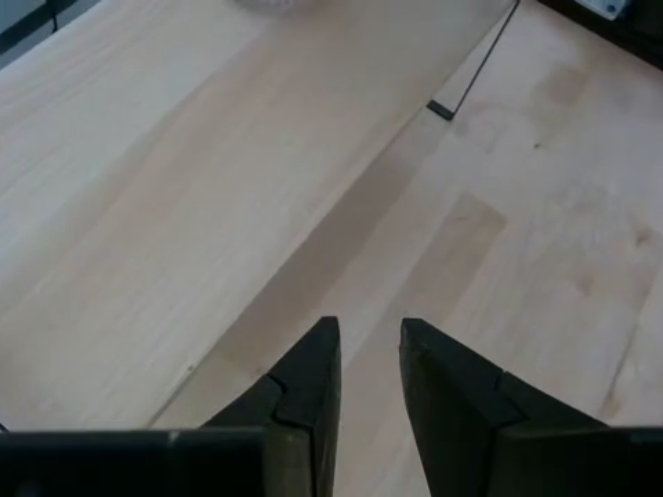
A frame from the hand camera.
**Question:** For this image, determine the depth of the point at (250,332). I need it in mm.
**Answer:** 355 mm

**Question:** which of the point at (194,372) and the point at (282,283) does the camera see from farther away
**Answer:** the point at (282,283)

**Question:** Taking 100 mm as the threshold, is the point at (171,318) beyond it from the camera?
**Answer:** yes

**Question:** Let me know the depth of the point at (568,195). I need it in mm.
**Answer:** 439 mm

**Question:** What's the z-distance of the point at (388,195) from the camera (mm)?
**Answer:** 416 mm

**Question:** Check: the point at (402,214) nearer than 1000 mm to camera?
**Answer:** yes

